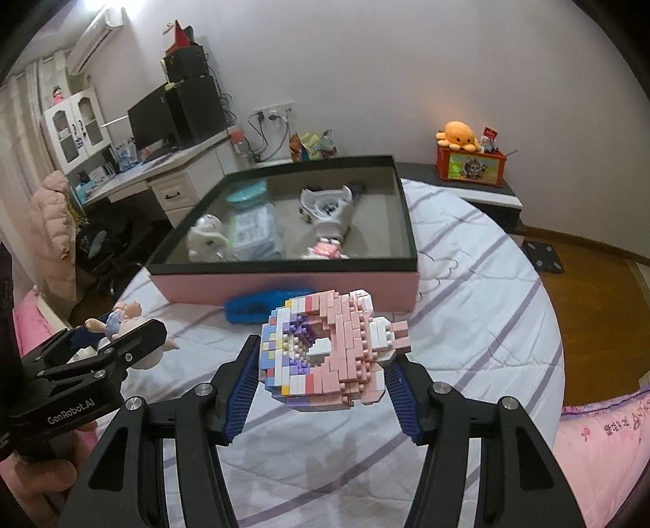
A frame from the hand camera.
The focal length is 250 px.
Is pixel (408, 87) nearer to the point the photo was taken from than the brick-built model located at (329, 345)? no
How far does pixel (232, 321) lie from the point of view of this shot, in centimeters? 22.7
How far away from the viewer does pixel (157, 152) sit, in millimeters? 1285
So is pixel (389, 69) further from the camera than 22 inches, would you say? yes
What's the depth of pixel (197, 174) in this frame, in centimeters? 101.8
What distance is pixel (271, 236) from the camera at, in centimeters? 26.6
